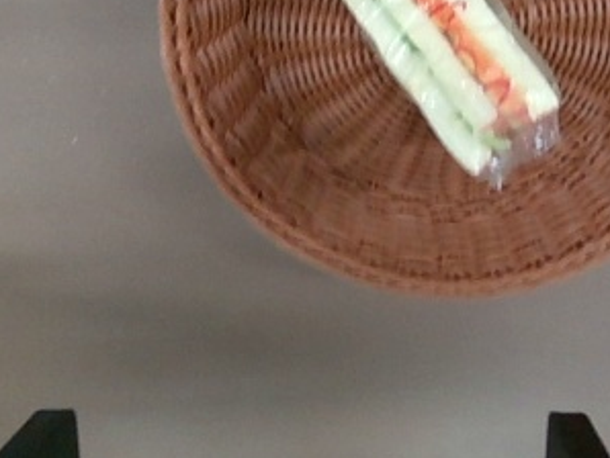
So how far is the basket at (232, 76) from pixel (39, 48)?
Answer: about 11.7 centimetres
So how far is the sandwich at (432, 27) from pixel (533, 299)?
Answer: about 23.5 centimetres
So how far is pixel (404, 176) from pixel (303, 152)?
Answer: about 6.0 centimetres
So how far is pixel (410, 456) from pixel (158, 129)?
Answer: about 29.2 centimetres
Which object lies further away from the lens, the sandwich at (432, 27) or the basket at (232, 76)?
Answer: the basket
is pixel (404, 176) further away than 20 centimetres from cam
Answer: yes
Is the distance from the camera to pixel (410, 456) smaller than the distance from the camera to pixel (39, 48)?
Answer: no
